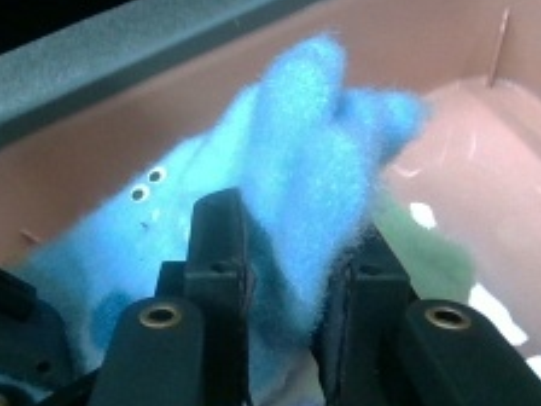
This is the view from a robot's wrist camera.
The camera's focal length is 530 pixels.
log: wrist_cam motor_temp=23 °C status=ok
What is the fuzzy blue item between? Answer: Part of the fuzzy blue item is between the two dark gripper fingers.
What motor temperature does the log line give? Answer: The log line gives a motor temperature of 23 °C.
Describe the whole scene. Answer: A dark gripper is holding a fuzzy blue item with googly eyes over a pinkish-tan bin. A green piece of material and some white patches can be seen in the bin, and a grey edge runs across the upper left.
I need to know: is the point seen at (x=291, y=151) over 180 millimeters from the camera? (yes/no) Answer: No
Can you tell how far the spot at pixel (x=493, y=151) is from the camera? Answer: I'd estimate 248 millimeters.
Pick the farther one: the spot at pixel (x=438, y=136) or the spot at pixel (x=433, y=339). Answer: The spot at pixel (x=438, y=136) sits farther back.
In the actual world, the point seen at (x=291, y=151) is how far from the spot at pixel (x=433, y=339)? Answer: About 40 millimeters.
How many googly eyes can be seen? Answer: Two googly eyes can be seen.
